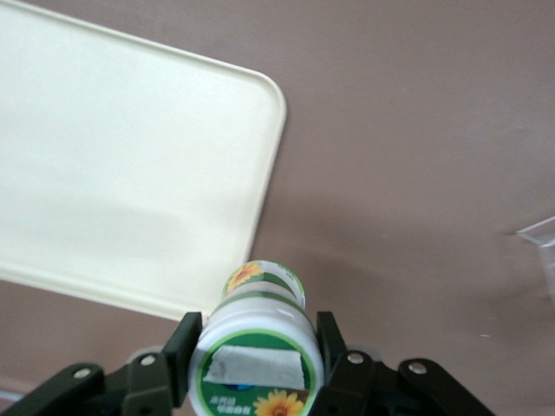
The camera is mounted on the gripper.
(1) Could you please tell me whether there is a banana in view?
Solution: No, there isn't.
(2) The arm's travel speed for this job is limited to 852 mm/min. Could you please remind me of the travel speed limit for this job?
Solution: 852 mm/min
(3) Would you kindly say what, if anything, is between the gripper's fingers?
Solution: A white and green container
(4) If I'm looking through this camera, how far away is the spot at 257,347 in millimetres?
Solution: 123
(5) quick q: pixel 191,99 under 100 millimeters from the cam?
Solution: no
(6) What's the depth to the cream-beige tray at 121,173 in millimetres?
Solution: 333
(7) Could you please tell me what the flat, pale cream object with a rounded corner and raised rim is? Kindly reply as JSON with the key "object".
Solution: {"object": "tray"}
